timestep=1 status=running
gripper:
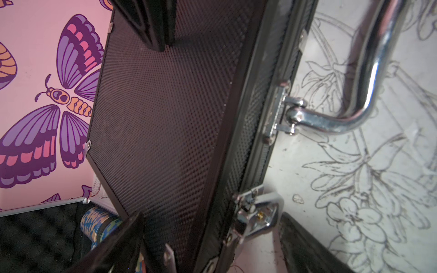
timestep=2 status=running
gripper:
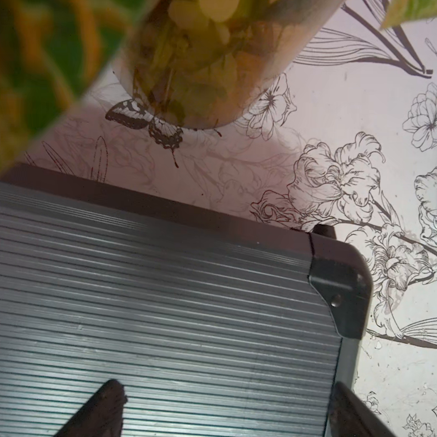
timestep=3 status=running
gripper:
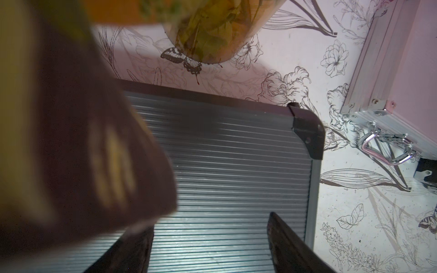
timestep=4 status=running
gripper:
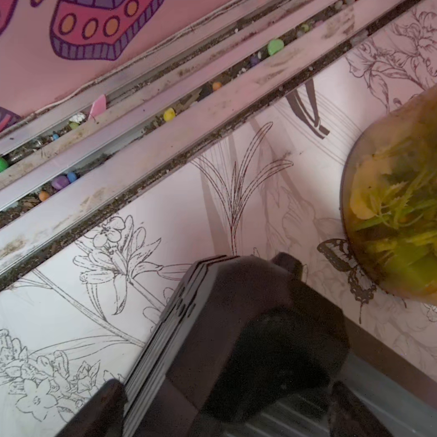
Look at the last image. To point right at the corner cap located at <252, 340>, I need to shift 0.7 centimeters to the right and 2.1 centimeters up.
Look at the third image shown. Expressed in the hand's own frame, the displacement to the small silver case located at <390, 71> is 28.0 centimeters to the right, 6.2 centimeters up and 19.2 centimeters forward.
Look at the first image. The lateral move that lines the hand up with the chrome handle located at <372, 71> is 8.5 centimeters to the right.
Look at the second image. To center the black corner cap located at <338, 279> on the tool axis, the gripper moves 6.0 centimeters to the right and 0.0 centimeters up.
